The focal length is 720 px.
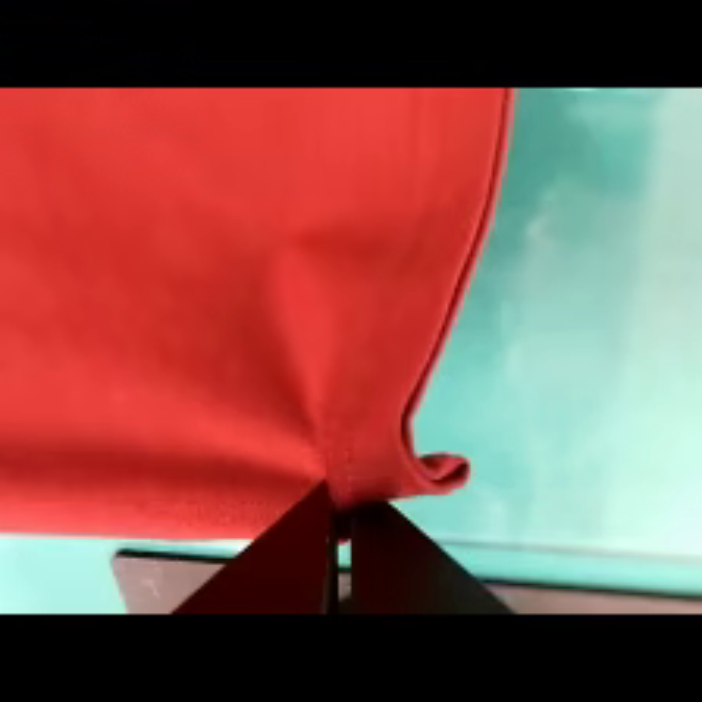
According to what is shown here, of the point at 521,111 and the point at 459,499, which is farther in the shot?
the point at 459,499

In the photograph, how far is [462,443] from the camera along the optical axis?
0.24 m

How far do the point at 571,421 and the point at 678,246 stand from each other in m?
0.06

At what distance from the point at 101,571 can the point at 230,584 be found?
0.23m

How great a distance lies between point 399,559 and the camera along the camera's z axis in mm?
122

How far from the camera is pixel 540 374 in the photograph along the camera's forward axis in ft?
0.73

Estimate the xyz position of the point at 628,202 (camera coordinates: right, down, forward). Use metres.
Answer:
(0.085, -0.049, 0.189)

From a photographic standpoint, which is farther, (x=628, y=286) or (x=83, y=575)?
(x=83, y=575)

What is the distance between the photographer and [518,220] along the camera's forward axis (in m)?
0.20

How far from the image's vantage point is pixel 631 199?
18.8 cm

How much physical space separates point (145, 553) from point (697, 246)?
9.19 inches

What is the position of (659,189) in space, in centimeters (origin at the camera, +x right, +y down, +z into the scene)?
(9.1, -5.2, 18.6)

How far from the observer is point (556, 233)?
197mm

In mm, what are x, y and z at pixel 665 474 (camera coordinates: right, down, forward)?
(118, 28, 236)

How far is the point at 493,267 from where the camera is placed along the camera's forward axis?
8.10 inches

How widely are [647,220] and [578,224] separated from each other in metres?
0.02

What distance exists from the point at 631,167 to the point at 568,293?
0.122ft

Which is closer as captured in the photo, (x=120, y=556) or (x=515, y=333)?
(x=515, y=333)

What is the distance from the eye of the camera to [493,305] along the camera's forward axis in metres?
0.21

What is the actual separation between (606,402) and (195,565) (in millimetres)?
176

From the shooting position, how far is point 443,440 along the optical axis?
0.24 meters
